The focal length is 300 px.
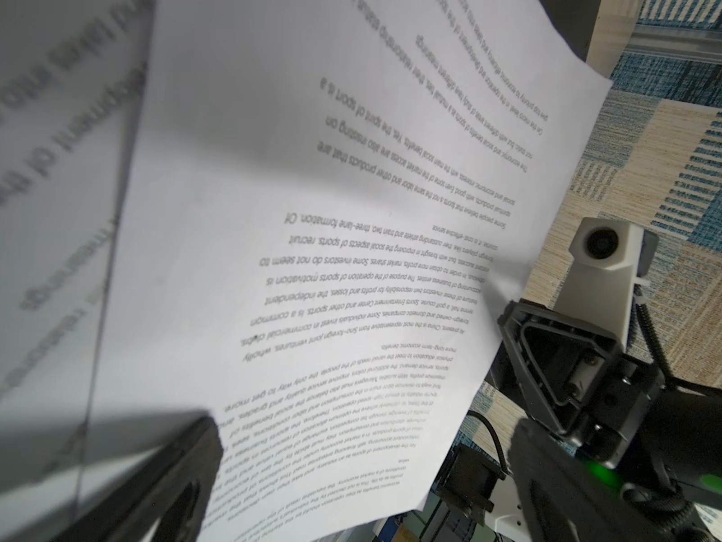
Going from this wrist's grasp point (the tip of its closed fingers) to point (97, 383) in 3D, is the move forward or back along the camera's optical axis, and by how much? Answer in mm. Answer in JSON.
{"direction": "back", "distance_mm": 32}

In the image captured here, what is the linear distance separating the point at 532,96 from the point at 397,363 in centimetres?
14.2

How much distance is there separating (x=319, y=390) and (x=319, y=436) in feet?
0.102

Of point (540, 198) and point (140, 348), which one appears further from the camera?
point (540, 198)

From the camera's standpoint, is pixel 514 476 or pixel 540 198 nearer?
pixel 514 476

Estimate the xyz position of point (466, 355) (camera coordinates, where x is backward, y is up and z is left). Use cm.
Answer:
(-20.2, -5.2, -7.0)

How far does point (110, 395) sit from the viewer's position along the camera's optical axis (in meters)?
0.066

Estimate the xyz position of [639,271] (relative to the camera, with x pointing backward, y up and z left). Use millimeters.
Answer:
(-195, 0, -183)

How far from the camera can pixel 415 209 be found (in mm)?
123

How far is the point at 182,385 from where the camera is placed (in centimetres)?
8.0

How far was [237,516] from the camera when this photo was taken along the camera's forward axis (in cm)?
12.9

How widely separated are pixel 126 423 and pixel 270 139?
2.71 inches

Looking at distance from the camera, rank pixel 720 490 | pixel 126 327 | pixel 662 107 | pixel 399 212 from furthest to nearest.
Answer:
pixel 662 107 → pixel 720 490 → pixel 399 212 → pixel 126 327

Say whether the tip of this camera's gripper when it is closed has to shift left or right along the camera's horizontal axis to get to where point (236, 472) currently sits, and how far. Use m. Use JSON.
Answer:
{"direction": "left", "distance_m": 0.048}

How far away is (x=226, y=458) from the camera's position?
109 millimetres

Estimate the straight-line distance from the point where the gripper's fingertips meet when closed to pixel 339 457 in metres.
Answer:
0.088

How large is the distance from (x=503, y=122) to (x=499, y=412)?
0.800 meters

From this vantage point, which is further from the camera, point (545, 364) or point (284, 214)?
point (545, 364)

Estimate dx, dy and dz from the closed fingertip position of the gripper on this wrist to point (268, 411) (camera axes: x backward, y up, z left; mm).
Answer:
(-19, 0, 36)

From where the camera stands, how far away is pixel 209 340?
0.082 m

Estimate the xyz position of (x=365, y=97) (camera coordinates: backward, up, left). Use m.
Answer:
(-0.084, 0.046, -0.001)

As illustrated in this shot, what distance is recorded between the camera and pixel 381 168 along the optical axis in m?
0.100

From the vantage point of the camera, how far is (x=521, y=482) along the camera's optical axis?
8.6 centimetres

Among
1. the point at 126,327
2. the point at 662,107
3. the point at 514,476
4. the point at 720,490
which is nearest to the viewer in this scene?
the point at 126,327

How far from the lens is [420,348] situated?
0.565 ft

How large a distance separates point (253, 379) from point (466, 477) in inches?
18.58

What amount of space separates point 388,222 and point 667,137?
78.3 centimetres
